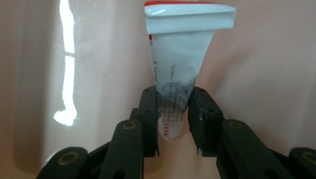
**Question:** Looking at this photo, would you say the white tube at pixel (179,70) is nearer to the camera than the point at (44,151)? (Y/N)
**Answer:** Y

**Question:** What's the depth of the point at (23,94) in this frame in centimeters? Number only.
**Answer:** 13.6

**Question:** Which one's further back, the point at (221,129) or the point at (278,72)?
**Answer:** point at (278,72)

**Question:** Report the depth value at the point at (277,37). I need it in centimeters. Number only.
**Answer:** 19.9

